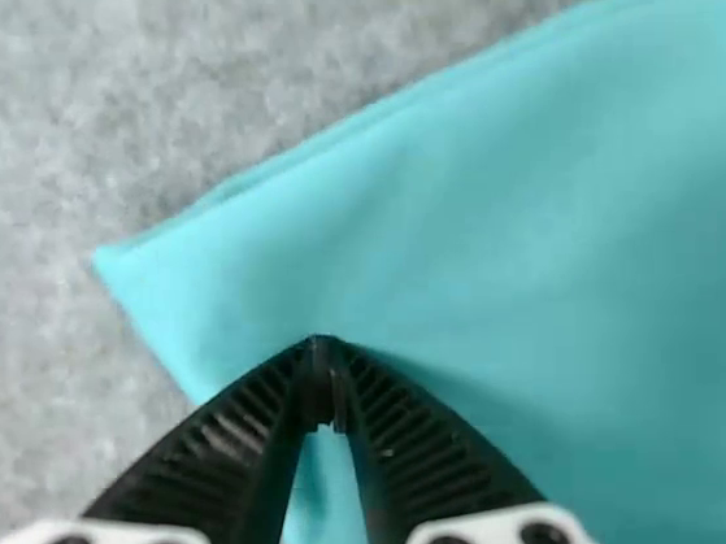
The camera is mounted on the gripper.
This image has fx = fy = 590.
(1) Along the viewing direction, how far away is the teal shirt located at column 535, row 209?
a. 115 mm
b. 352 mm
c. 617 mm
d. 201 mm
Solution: a
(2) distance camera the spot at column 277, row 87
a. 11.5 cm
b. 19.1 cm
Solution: a
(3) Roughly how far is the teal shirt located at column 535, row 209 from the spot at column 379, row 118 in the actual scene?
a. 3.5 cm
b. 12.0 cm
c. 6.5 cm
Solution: a
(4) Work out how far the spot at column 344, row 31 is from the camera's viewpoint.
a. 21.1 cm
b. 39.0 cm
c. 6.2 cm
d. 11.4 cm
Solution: d
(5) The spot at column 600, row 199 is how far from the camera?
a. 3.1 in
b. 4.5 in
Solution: b
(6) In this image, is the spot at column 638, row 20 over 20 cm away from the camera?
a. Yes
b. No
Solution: b
